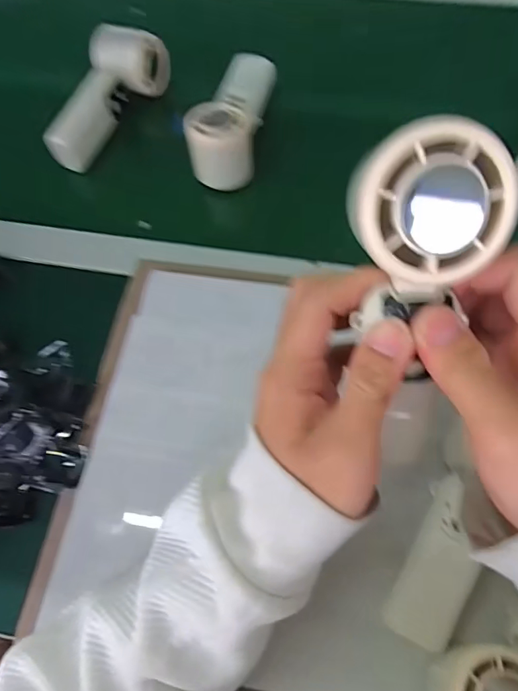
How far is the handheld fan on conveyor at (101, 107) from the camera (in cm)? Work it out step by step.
Edge pixels: (143, 30), (76, 172)
True size ~ 16.3 cm
Size in pixels = sqrt((143 - 76)**2 + (172 - 30)**2) = 157 px
Focal length ~ 480 px
Distance from the camera = focal length * true size / size in pixels = 480 * 16.3 / 157 = 49.8 cm
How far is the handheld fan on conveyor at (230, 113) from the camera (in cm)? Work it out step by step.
Edge pixels: (244, 53), (211, 189)
True size ~ 14.0 cm
Size in pixels = sqrt((244 - 211)**2 + (189 - 53)**2) = 140 px
Distance from the camera = focal length * true size / size in pixels = 480 * 14.0 / 140 = 48.0 cm
